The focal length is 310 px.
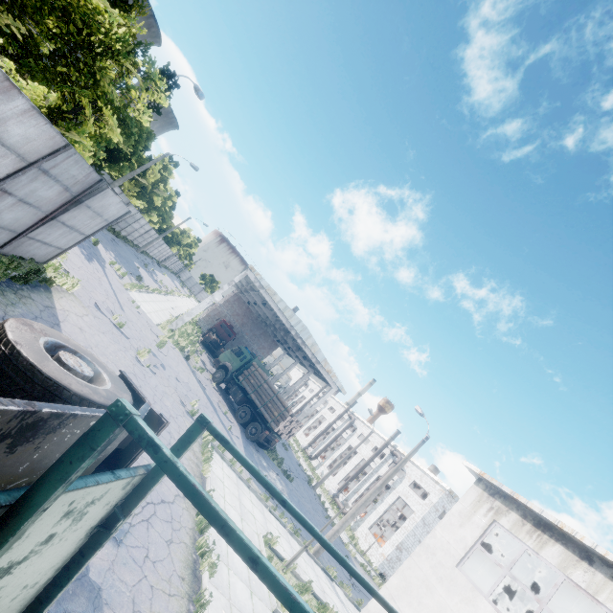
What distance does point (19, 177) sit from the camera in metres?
7.32

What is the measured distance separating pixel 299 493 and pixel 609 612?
790 inches

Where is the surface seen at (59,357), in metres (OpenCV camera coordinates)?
(-2.18, 0.45, 2.71)

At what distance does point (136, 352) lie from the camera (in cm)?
1387

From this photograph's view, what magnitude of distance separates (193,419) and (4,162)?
37.8ft

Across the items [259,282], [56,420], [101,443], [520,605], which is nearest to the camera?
[101,443]

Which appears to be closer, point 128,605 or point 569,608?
point 128,605

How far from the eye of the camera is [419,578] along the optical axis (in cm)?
1068

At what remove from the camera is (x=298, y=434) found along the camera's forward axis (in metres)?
60.9

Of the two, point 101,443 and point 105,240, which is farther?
point 105,240

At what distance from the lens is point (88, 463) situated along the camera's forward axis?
1728 millimetres

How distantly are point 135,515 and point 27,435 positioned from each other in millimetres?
6461

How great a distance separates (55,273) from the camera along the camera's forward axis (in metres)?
11.5

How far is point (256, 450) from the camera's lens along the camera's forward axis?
2128 cm

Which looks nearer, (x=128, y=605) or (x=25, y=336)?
(x=25, y=336)

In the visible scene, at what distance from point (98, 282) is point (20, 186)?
983 cm

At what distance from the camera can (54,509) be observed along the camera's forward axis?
1997 mm

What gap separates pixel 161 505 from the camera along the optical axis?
7680 mm

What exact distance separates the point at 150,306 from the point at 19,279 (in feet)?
53.3

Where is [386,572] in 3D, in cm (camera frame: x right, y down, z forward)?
(814, 2706, 3120)

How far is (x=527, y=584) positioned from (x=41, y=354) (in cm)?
1930

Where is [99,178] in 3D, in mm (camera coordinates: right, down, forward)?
(-6480, -3996, 9578)

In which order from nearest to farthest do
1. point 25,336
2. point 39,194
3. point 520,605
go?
point 25,336 < point 39,194 < point 520,605
